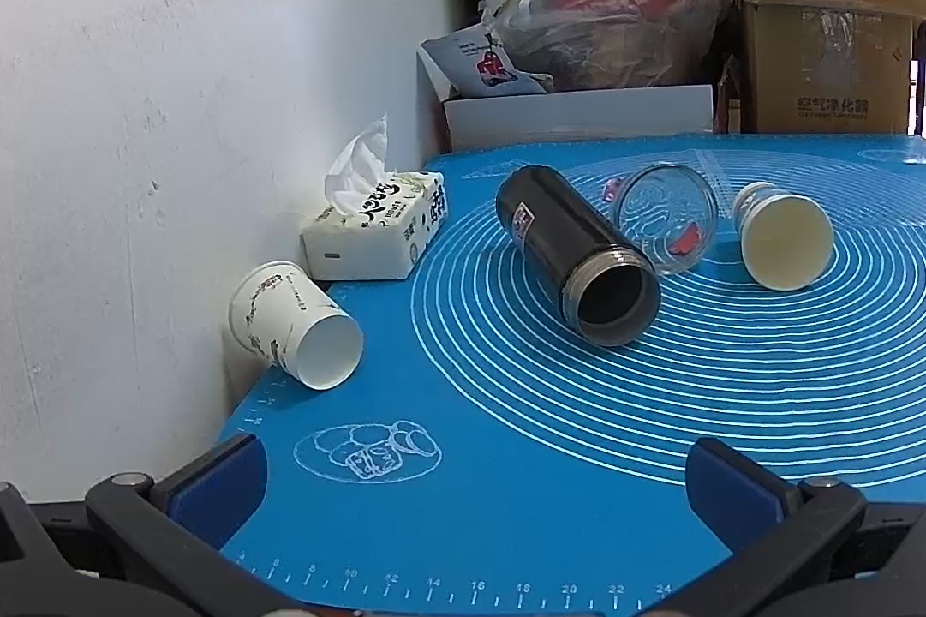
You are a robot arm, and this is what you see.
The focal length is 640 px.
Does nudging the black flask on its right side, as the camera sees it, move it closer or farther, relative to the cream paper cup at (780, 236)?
farther
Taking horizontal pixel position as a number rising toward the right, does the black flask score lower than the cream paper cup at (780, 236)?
yes
